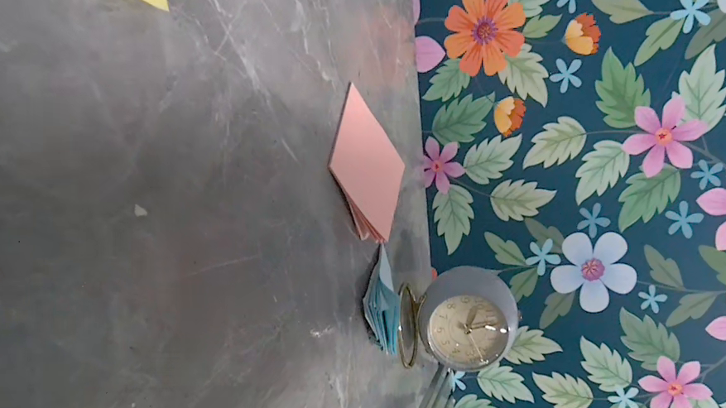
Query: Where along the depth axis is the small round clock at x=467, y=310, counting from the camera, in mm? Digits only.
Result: 482
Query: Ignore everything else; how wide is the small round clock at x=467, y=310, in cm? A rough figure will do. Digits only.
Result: 8
